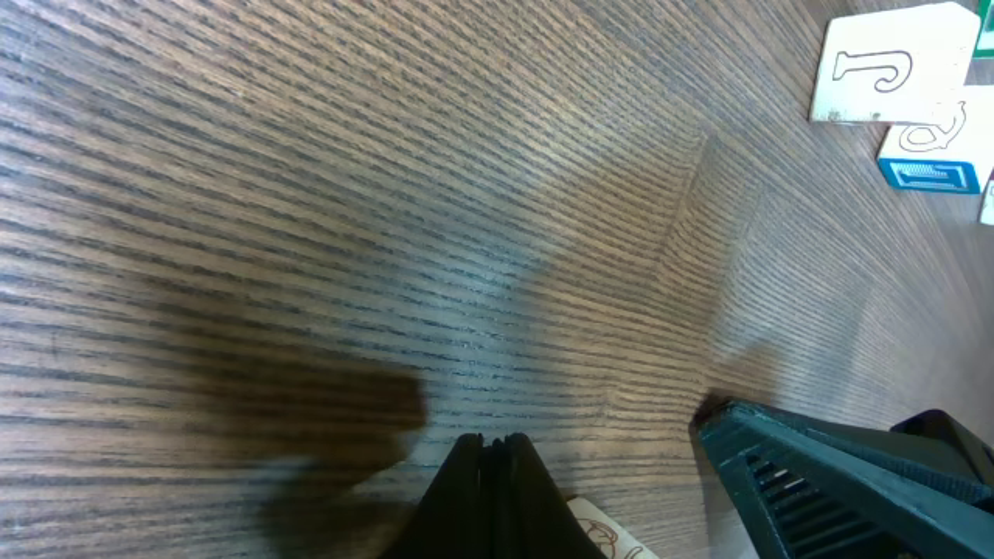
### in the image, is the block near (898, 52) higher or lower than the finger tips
higher

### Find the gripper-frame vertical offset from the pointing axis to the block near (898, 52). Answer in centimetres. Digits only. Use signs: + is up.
6.8

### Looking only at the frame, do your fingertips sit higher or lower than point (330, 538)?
higher

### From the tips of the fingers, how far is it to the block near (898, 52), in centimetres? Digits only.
15.5

